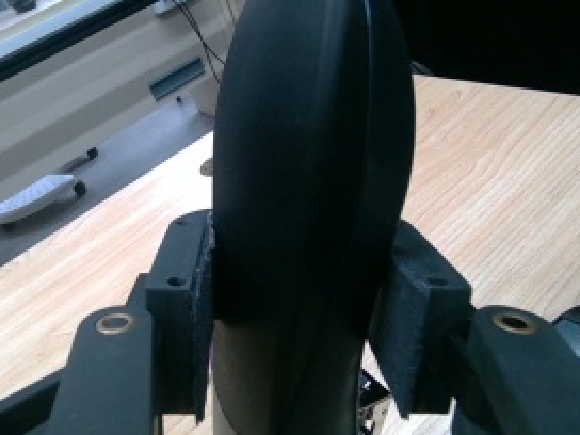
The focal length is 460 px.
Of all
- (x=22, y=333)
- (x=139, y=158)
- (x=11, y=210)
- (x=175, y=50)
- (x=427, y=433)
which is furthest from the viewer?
(x=139, y=158)

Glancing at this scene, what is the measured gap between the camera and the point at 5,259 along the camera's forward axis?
1636 mm

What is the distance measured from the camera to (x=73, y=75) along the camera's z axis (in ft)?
4.379

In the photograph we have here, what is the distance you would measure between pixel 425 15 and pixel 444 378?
4.358ft

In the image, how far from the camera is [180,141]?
198.9 centimetres

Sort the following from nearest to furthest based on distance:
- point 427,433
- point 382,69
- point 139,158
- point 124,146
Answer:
point 382,69 < point 427,433 < point 139,158 < point 124,146

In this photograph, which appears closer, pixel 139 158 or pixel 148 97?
pixel 148 97

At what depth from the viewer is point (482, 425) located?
6.9 centimetres

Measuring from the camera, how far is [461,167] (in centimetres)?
42.1

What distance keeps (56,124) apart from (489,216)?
1.350 m

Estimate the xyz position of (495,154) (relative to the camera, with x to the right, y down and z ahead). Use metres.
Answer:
(0.176, -0.054, 0.422)

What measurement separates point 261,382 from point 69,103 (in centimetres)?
149.0

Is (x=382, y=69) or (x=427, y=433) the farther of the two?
(x=427, y=433)

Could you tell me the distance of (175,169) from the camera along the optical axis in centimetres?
56.4

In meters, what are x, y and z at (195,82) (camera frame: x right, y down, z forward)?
(-0.337, -0.478, 1.607)

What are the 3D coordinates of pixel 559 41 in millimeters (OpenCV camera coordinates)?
(546, -360, 1010)

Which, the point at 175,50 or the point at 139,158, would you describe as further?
the point at 139,158

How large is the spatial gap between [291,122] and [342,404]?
2.14 inches

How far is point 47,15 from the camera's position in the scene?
114.9cm

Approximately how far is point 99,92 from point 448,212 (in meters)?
1.317

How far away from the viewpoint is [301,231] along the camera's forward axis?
7.7cm

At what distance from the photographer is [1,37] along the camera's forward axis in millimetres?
1121

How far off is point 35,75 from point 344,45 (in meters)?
1.460
